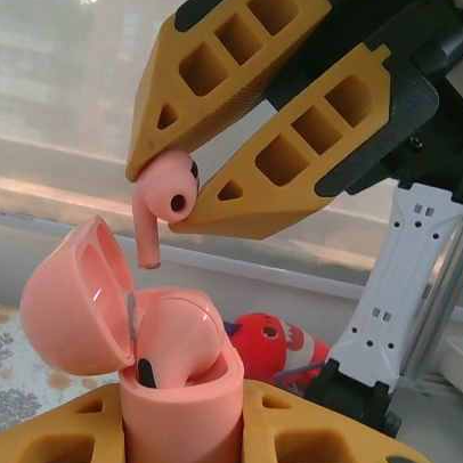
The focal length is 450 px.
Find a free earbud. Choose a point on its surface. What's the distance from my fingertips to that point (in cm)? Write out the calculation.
Where the fingertips would meet: at (183, 409), depth ≈ 9.3 cm
Free earbud: at (170, 188), depth ≈ 10.5 cm
Forward = object depth - fingertip depth = 10.5 - 9.3 = 1.2 cm
Right of the fingertips ≈ -0.3 cm
Down from the fingertips ≈ -4.7 cm
Straight-line distance = √(forward² + right² + down²) = √(1.2² + (-0.3)² + (-4.7)²) = 4.9 cm
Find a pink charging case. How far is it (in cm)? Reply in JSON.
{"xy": [179, 448], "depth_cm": 6.7}
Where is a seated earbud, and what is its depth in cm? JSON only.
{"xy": [177, 338], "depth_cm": 7.3}
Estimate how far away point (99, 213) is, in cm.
78.2
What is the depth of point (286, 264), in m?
0.810
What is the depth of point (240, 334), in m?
0.640
